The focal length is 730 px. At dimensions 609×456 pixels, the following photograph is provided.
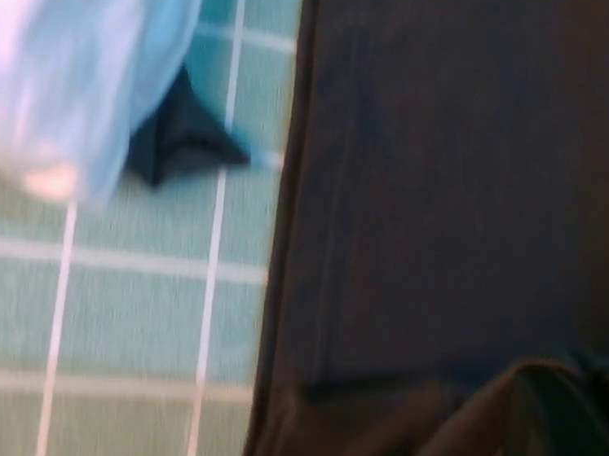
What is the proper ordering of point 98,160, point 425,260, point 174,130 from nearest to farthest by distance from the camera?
point 98,160 < point 174,130 < point 425,260

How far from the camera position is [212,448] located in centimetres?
24.2

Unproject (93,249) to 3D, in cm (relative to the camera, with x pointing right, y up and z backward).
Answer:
(-6.7, -0.7, -23.4)

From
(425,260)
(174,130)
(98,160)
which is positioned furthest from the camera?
(425,260)

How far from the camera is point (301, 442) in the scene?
244 mm

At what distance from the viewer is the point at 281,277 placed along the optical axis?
0.249 m

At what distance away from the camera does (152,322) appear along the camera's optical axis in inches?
9.38

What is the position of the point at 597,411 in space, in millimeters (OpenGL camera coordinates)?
(39, -25, -100)

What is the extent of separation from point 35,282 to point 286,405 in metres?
0.090

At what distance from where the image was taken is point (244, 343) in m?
0.246

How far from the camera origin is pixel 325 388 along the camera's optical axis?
0.249 metres

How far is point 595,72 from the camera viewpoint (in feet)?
0.916

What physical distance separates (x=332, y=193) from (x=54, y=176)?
9.6 cm

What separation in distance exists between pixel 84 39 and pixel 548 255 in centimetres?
17.7

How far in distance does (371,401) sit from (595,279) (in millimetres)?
97

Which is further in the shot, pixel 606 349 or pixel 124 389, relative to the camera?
pixel 606 349

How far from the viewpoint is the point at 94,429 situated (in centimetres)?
23.2

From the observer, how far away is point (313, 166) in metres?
0.250

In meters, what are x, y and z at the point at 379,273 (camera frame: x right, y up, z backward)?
(0.026, -0.016, -0.254)

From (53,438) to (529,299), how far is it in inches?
6.67

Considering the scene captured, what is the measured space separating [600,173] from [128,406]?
18.8cm

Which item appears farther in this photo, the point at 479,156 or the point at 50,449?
the point at 479,156

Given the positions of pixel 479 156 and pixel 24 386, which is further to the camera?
pixel 479 156
